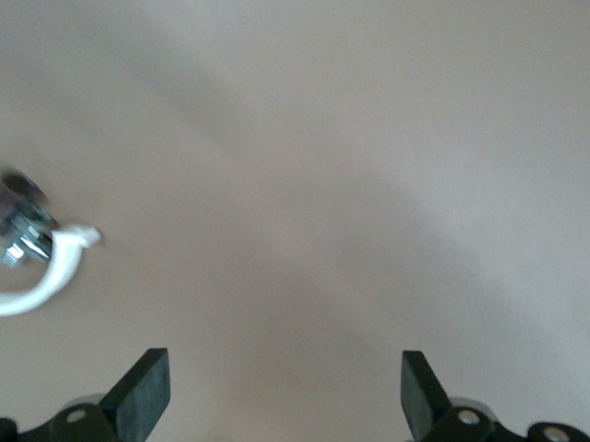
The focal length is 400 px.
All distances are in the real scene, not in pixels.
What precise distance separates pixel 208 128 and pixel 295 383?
278 mm

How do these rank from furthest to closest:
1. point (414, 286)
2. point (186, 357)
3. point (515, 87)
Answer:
point (186, 357) > point (414, 286) > point (515, 87)

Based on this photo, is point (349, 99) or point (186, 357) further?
point (186, 357)

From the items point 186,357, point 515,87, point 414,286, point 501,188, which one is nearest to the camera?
point 515,87

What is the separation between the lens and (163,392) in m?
0.15

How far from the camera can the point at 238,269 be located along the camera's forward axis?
0.38 meters

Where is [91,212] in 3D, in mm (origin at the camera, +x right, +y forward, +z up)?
(-187, 369, 8)

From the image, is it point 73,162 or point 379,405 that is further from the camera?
point 379,405

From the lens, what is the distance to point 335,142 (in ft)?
1.13

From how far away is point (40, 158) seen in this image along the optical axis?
1.162 feet

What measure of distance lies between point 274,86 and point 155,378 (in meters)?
0.26

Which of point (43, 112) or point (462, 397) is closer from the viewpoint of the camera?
point (43, 112)

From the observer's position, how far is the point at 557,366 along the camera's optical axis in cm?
41.4

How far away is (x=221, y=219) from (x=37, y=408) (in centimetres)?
30.8

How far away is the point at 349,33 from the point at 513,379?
1.291ft

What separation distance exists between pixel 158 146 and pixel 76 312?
194mm

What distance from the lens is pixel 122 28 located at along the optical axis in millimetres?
320

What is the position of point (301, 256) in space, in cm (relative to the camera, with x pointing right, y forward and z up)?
(0.6, 37.8, -3.4)

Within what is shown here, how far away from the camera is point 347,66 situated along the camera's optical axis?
0.33 meters

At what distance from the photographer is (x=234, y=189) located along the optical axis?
0.36 meters

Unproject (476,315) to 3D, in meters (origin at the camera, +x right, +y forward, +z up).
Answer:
(0.186, 0.396, -0.097)

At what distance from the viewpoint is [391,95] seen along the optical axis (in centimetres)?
33.1

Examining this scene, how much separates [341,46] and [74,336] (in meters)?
0.38
